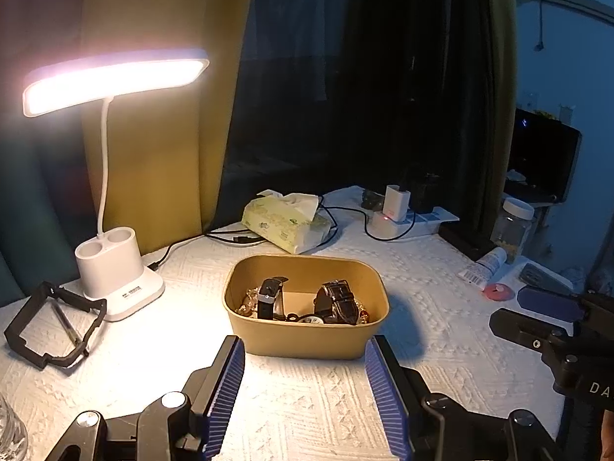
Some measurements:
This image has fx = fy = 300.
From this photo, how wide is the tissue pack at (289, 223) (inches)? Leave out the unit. 4
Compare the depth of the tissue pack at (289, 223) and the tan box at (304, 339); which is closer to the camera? tan box
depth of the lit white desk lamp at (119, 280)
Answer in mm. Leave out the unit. 338
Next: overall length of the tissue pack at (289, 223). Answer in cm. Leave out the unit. 13
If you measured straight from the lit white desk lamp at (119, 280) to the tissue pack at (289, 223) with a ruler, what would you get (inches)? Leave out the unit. 10
